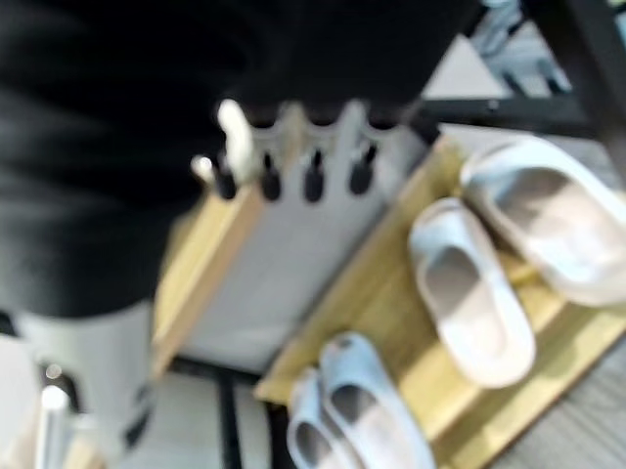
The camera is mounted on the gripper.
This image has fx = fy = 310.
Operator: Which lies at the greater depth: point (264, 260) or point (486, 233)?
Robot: point (264, 260)
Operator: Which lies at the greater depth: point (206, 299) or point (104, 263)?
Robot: point (206, 299)
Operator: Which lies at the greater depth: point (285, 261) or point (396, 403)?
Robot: point (285, 261)
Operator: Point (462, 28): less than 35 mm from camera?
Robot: no
